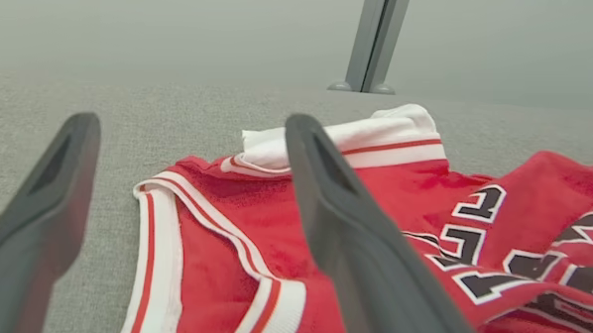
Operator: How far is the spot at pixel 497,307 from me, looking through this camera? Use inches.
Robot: Around 8.2 inches.
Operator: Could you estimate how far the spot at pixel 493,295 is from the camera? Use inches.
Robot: Around 8.3 inches.
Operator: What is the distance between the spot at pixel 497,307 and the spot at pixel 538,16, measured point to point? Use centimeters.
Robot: Around 70.2 centimeters.
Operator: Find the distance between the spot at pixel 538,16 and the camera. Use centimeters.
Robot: Around 78.2 centimeters.
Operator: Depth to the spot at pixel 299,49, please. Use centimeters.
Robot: Around 75.4 centimeters.
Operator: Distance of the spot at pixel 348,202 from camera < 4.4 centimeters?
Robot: No.
